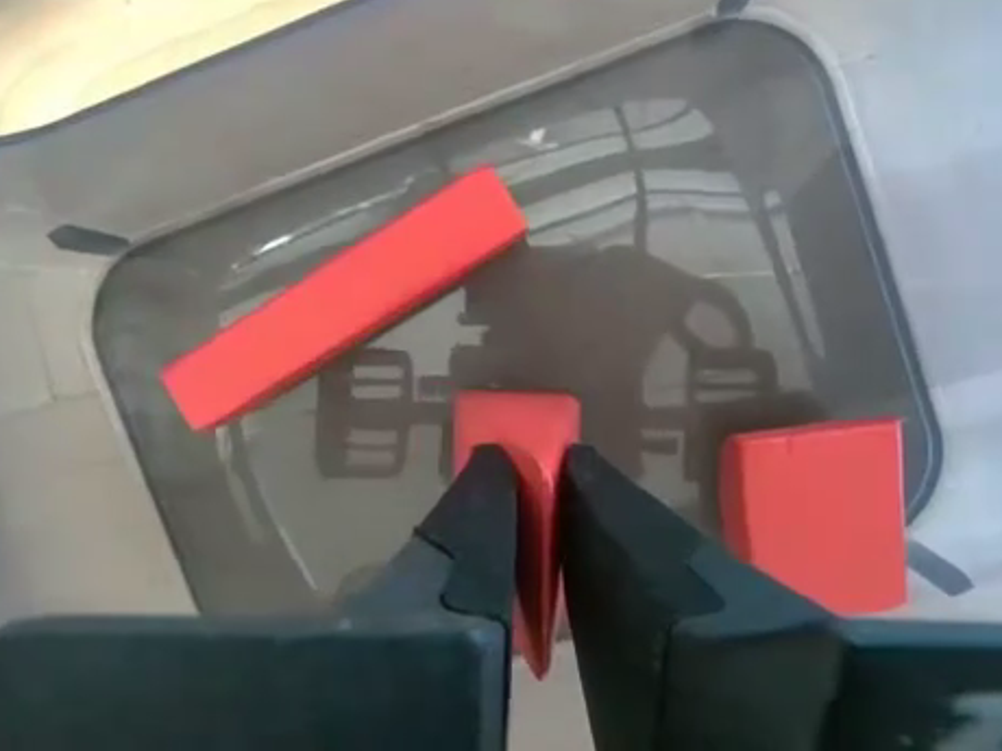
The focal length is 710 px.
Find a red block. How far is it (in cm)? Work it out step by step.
Position in the image: (419, 253)
Endpoints: (179, 406), (511, 196)
Size in pixels = √((511 - 179)² + (406 - 196)²) = 393 px
Real size ≈ 8.0 cm
Depth = focal length × real size / size in pixels = 710 × 8.0 / 393 = 14.5 cm
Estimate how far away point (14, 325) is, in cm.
17.3
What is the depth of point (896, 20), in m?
0.155
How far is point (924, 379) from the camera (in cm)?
16.2
